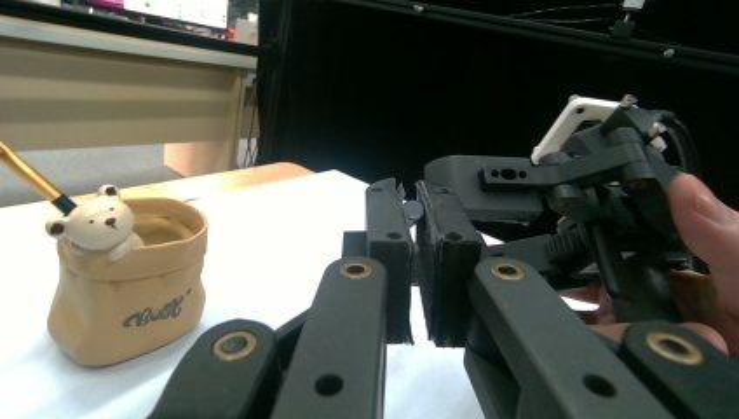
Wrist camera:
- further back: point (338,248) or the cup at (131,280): point (338,248)
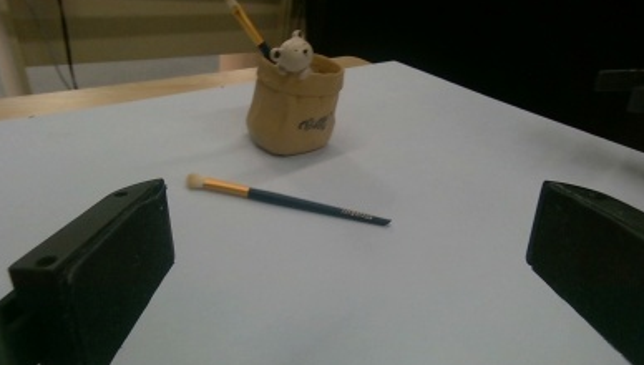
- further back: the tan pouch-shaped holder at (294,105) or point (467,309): tan pouch-shaped holder at (294,105)
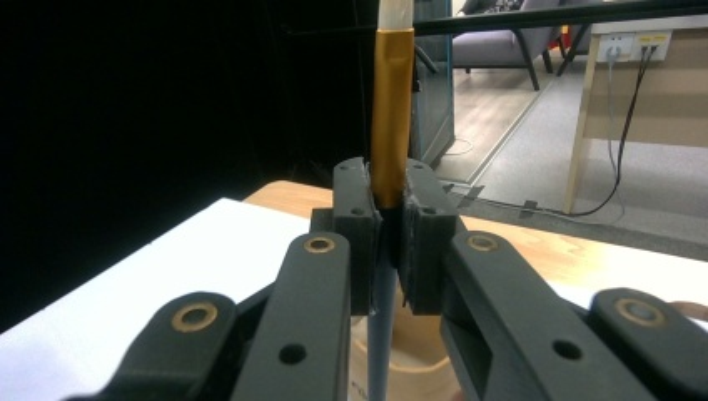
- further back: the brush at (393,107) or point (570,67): point (570,67)
